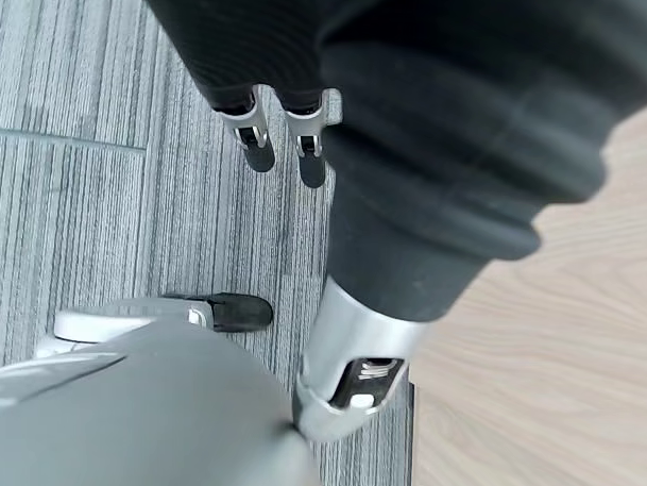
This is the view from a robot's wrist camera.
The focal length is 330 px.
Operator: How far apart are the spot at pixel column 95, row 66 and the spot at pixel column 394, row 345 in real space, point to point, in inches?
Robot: Around 27.0 in
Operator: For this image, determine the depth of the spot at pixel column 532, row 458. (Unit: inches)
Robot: Around 14.8 in
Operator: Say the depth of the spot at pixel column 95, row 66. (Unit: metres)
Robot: Around 0.561 m
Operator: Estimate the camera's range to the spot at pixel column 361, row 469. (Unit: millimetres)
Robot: Around 593 mm
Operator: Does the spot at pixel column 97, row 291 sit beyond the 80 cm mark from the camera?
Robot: No
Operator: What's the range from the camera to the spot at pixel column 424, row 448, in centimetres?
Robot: Around 59.3 cm
